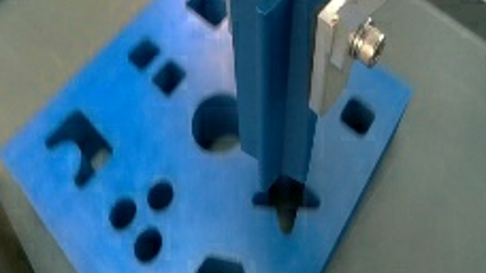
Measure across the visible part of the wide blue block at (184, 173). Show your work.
Physical size ≈ 23.2 cm
Edge pixels: (61, 93), (325, 265)
Size in pixels = sqrt((325 - 61)^2 + (265 - 93)^2) = 315 px
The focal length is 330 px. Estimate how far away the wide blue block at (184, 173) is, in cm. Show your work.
Distance = focal length * physical size / size in pixels = 330 * 23.2 / 315 = 24.3 cm
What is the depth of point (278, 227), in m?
0.222
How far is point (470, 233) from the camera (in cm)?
26.4
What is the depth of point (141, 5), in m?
0.386
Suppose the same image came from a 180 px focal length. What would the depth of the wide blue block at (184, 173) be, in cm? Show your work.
Distance = focal length * physical size / size in pixels = 180 * 23.2 / 315 = 13.3 cm
